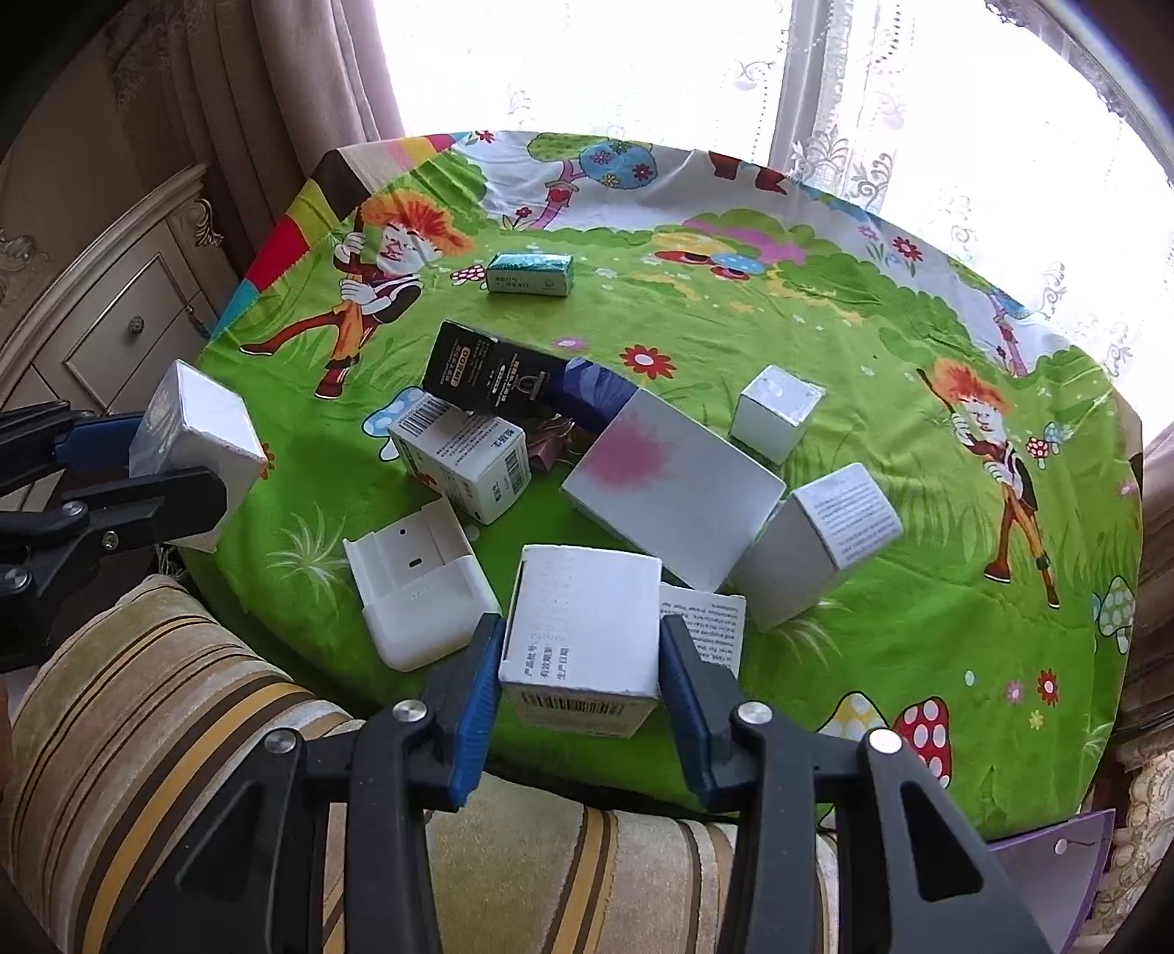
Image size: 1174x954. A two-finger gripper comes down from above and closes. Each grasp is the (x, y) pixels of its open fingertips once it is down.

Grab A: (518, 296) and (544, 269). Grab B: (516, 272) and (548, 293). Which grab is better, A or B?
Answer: A

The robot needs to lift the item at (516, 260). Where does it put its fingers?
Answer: [[478, 286], [580, 290]]

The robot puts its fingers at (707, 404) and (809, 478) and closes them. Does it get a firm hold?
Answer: Yes

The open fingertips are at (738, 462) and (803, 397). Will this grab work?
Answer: Yes

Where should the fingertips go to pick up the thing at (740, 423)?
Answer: [[730, 397], [812, 453]]

